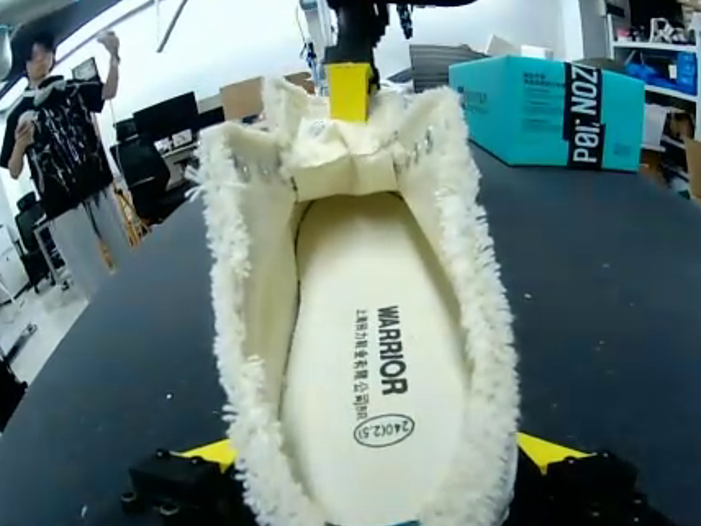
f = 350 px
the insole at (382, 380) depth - 3.9 inches
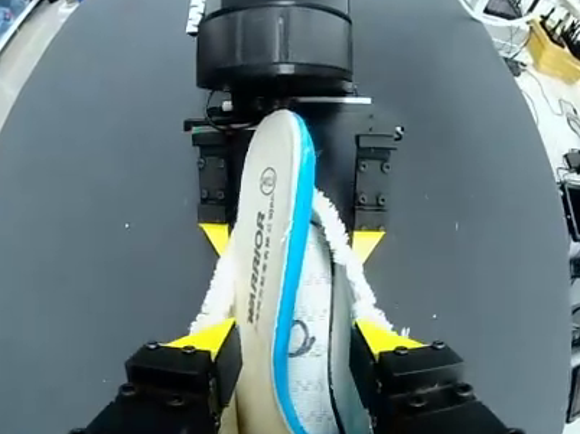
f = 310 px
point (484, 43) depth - 11.7 inches
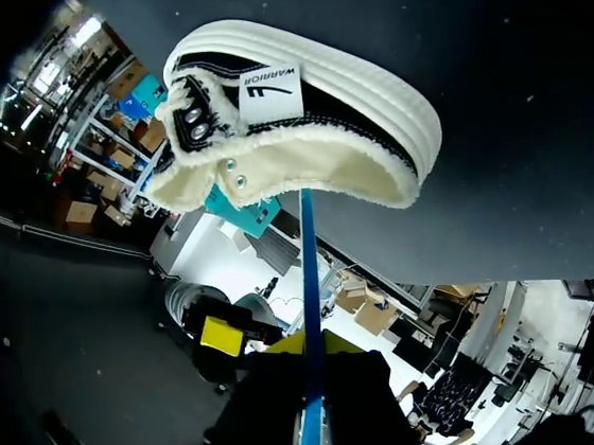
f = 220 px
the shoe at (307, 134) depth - 4.0 inches
